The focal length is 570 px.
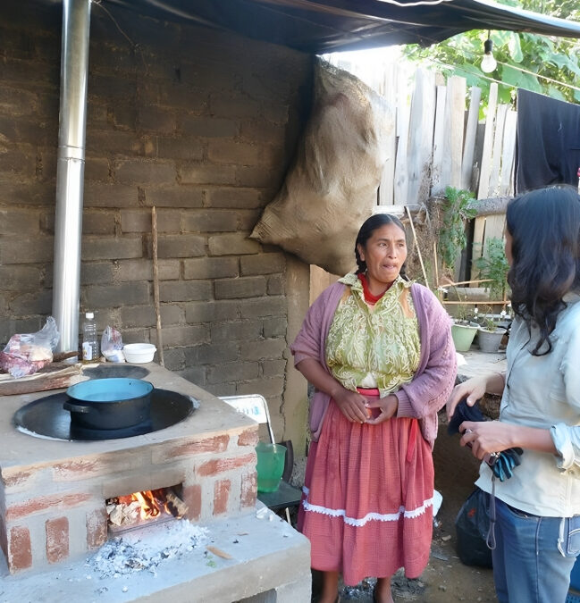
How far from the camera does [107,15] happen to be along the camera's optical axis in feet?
10.1

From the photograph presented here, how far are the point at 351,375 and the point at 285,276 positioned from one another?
57.3 inches

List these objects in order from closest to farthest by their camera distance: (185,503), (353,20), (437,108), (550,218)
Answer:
1. (550,218)
2. (185,503)
3. (353,20)
4. (437,108)

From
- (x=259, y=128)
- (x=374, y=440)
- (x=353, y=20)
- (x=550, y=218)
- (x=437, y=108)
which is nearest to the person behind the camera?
(x=550, y=218)

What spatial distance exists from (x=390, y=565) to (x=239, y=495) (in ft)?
3.56

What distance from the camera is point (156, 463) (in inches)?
75.0

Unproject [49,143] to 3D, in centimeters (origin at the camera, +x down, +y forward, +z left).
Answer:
(-83, 299, 127)

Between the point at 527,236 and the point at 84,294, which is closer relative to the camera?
the point at 527,236

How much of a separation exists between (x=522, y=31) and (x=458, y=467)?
3497mm

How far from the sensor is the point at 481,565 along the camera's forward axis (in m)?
3.47

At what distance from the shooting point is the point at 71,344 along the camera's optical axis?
2.79 meters

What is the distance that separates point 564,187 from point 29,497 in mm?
1876

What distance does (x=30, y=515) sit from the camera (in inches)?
66.7

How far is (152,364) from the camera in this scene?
283 centimetres

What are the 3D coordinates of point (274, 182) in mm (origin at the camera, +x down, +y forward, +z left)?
(-803, 3824, 103)

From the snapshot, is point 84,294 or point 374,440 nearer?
point 374,440

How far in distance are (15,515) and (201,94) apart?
262 centimetres

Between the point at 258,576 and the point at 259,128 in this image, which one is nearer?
the point at 258,576

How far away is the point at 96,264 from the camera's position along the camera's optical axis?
323 cm

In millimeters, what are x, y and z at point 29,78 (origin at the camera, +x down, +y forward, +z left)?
(-1143, 2895, 1335)

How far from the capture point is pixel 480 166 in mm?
5945

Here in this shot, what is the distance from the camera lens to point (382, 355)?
8.63 ft

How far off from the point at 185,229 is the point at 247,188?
521 mm
